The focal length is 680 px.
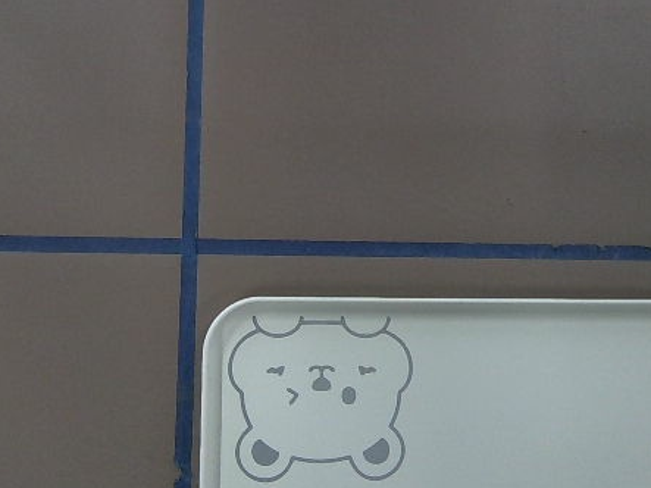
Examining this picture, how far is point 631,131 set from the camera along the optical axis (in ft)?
1.514

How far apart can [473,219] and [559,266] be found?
0.063 metres

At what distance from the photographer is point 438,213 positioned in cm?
44.3

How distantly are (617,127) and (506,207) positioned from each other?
3.81 inches

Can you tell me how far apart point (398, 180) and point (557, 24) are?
6.15 inches

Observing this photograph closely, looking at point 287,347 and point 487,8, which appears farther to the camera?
point 487,8

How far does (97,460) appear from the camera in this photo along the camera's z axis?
405mm

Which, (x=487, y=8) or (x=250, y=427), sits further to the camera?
(x=487, y=8)

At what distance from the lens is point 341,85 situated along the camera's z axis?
17.58 inches

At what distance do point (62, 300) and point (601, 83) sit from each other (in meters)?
0.378

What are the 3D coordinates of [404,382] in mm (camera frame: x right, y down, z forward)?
(49, 86, 426)

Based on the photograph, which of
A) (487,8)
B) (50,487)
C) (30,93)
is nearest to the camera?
(50,487)

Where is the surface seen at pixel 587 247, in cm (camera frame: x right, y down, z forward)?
(17.1, 0.2, 44.9)

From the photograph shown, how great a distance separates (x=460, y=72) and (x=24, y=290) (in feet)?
1.019

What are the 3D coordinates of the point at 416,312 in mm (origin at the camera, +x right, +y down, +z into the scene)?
(57, 43, 432)

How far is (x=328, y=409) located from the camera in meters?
0.420

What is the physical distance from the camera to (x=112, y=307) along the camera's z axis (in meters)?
0.417

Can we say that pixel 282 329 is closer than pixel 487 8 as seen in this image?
Yes

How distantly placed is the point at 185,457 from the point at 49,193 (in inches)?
7.18

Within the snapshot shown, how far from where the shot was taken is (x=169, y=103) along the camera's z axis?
1.426 ft

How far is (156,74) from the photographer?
1.431ft

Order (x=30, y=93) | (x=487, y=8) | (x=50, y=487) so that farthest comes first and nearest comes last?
(x=487, y=8), (x=30, y=93), (x=50, y=487)

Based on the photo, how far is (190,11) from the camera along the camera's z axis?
443 mm
